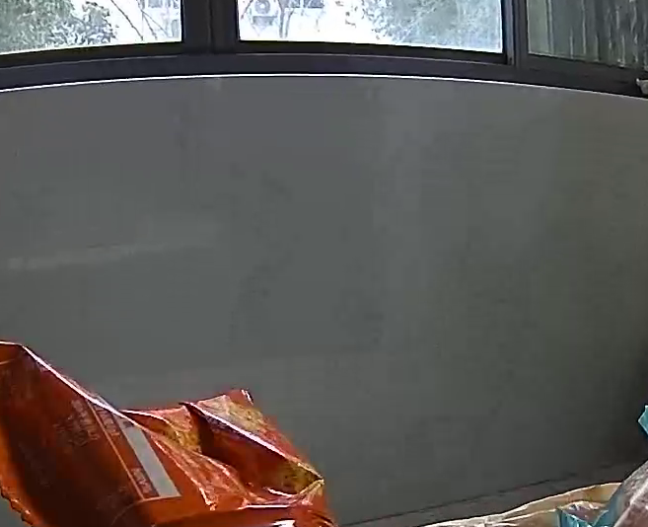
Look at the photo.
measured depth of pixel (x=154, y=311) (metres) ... 1.37
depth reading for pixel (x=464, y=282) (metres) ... 1.61
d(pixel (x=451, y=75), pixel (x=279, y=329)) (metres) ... 0.68
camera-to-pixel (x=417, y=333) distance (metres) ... 1.59
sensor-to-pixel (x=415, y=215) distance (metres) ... 1.54
